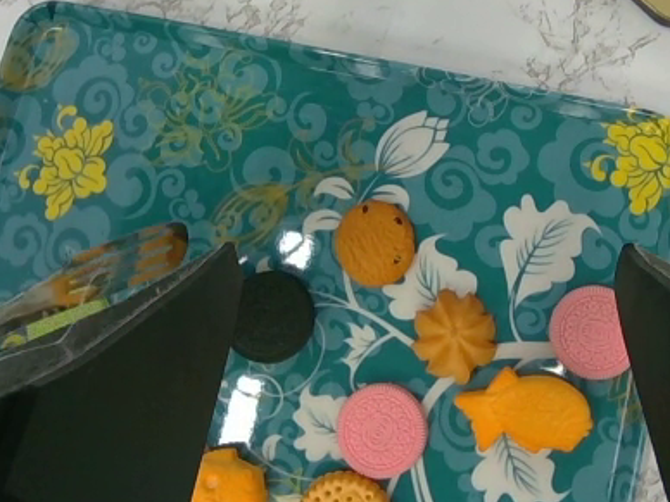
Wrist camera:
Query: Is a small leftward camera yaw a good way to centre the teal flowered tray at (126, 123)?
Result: Yes
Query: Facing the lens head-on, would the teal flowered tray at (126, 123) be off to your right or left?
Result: Right
